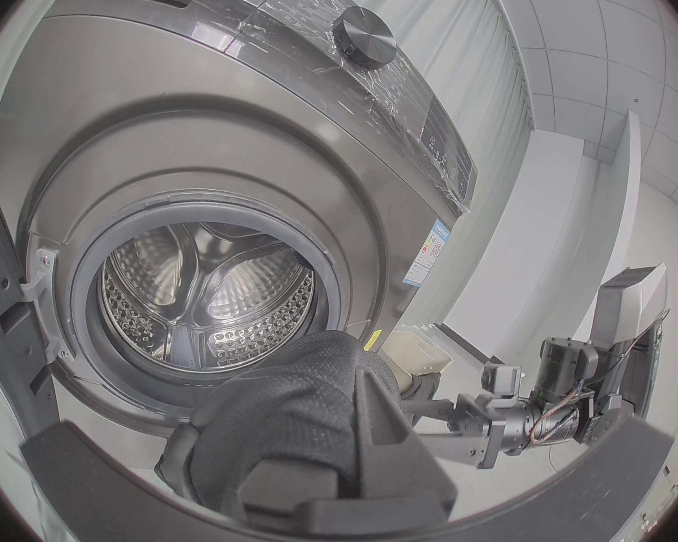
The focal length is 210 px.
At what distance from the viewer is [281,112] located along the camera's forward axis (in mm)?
123

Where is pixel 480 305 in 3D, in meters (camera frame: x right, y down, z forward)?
(1.558, 0.395, 1.969)

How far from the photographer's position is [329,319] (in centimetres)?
27.2

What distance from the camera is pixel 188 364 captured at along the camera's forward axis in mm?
350

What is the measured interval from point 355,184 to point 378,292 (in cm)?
16.3

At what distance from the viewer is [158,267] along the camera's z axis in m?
0.361

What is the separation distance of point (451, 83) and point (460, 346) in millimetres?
2434

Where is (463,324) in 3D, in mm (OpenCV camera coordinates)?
(1411, 618, 2065)

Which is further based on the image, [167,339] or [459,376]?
[459,376]

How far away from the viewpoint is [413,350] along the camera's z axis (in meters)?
0.891

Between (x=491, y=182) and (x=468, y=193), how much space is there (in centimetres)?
170.7

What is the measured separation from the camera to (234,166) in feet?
0.448

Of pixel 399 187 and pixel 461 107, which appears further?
pixel 461 107

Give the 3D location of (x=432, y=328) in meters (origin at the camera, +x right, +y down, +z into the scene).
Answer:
(1.080, 0.675, 2.201)

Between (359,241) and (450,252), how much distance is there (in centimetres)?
159.0

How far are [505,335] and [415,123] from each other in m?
2.488

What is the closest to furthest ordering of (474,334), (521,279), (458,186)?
1. (458,186)
2. (521,279)
3. (474,334)

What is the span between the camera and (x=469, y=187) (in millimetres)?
287

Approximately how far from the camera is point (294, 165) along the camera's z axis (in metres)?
0.158

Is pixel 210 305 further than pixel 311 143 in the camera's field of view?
Yes

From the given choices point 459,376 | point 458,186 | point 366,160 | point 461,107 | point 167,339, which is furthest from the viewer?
point 459,376

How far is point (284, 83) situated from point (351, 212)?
0.441ft

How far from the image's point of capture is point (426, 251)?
1.005 ft
